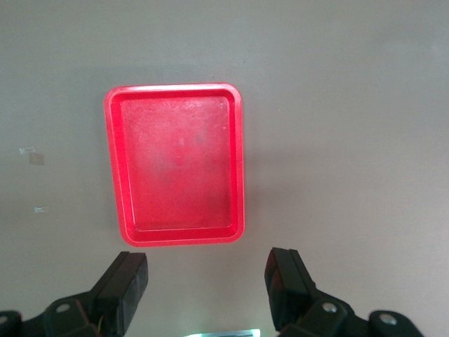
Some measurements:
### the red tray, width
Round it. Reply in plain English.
The red tray is approximately 0.26 m in width.

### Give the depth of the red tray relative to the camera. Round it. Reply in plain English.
The distance from the camera to the red tray is 0.56 m.

